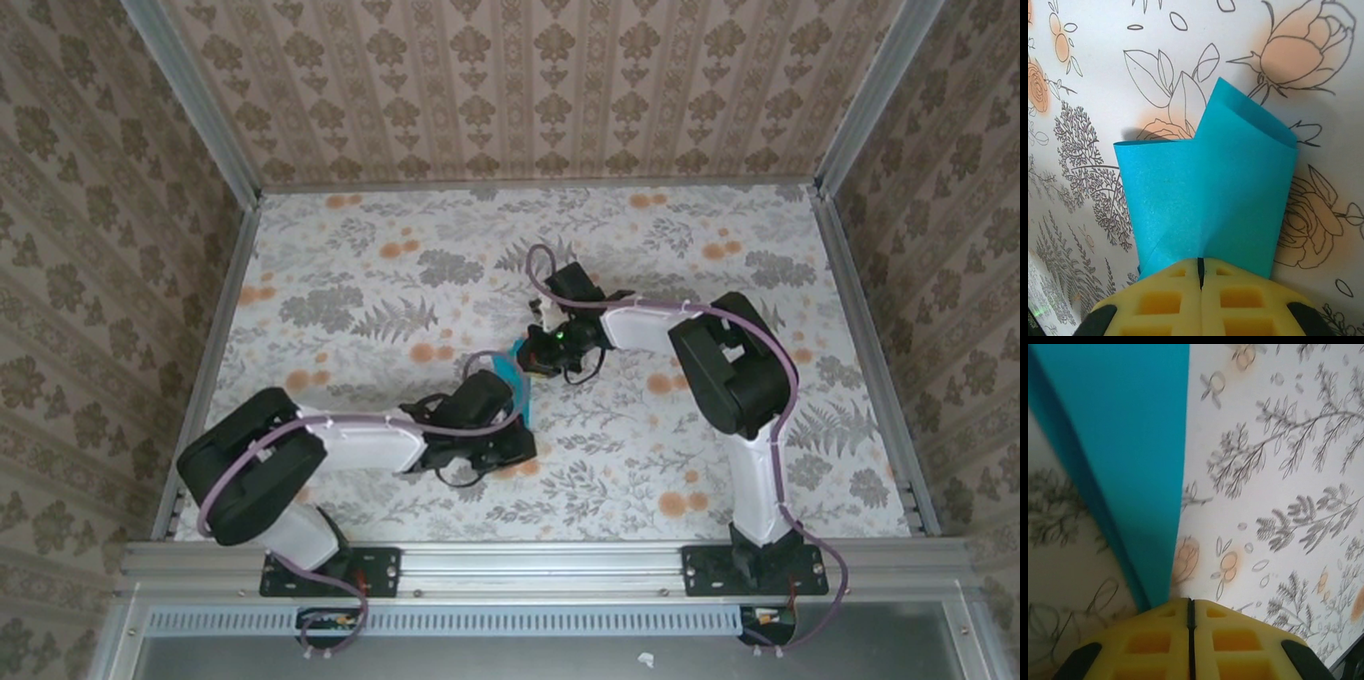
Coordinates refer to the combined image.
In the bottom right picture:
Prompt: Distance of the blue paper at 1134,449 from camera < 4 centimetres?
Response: No.

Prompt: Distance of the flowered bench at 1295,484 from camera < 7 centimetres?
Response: No.

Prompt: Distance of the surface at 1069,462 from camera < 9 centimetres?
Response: Yes.

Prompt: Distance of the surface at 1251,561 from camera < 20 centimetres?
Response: Yes.

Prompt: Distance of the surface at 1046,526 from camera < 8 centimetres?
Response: Yes.

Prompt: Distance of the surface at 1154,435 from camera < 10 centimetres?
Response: Yes.

